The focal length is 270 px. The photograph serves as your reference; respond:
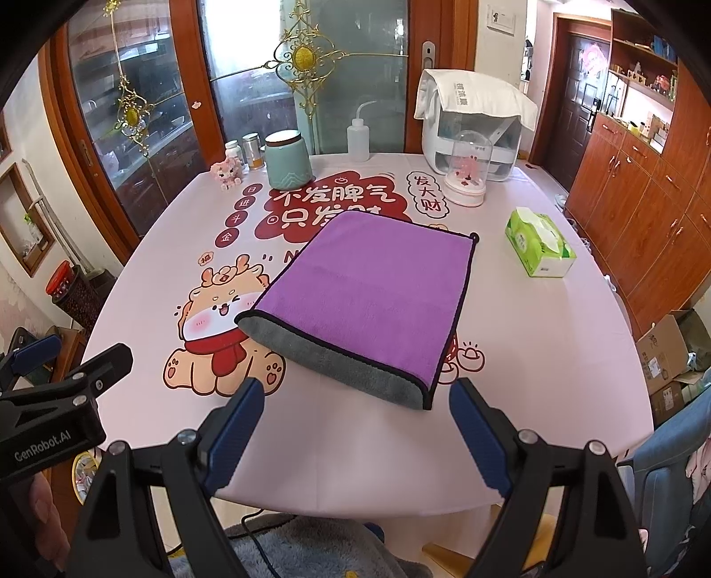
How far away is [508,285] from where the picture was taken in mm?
429

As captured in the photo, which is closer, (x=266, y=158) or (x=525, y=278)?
(x=525, y=278)

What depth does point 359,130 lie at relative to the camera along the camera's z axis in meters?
0.640

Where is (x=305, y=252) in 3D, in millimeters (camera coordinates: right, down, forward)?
(-92, -97, 481)

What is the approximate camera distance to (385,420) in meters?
0.310

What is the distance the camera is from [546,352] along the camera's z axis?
13.74 inches

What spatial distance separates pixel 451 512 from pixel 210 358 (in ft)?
1.290

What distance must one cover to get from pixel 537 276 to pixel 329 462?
1.549 ft

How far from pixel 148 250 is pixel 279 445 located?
1.944 feet

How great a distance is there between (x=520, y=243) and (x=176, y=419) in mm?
667

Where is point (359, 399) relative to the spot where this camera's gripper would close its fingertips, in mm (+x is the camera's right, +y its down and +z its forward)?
(3, 81, 199)

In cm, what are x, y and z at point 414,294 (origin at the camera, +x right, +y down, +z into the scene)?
(9.1, -1.8, 41.8)

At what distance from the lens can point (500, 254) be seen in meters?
0.475

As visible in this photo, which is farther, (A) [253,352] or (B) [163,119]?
(B) [163,119]

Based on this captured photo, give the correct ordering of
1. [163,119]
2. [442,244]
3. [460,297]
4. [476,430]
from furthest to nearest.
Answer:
[163,119] → [442,244] → [460,297] → [476,430]

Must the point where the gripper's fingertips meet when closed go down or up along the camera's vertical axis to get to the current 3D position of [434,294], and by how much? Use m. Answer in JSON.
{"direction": "up", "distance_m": 0.054}

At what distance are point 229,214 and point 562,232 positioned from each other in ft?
2.739

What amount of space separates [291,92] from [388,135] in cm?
34.4

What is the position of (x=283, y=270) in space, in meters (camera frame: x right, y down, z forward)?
(-0.127, -0.061, 0.458)

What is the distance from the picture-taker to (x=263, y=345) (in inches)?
14.62

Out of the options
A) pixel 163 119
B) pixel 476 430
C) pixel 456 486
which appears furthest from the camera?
pixel 163 119

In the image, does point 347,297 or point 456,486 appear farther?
point 347,297

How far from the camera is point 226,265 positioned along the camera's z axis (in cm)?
48.0

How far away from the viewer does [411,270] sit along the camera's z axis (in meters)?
0.447

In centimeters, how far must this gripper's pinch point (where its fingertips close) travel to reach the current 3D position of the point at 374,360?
21.0

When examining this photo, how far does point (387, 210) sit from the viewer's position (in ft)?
1.842

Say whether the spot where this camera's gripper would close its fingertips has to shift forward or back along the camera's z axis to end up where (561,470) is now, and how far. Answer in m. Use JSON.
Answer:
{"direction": "back", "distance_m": 0.073}
